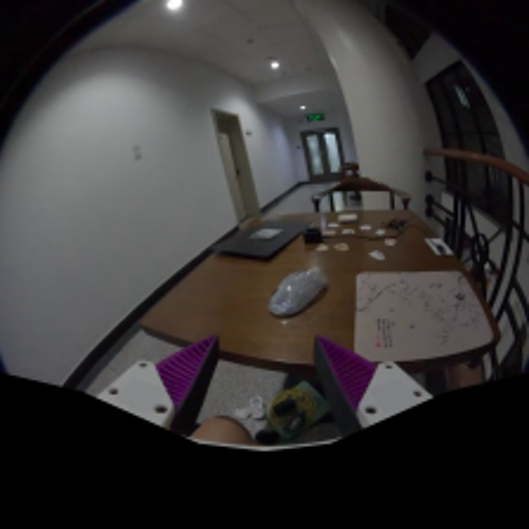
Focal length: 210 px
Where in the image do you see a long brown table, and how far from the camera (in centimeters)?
x=225, y=296, 30.4 centimeters
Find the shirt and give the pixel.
shirt not found
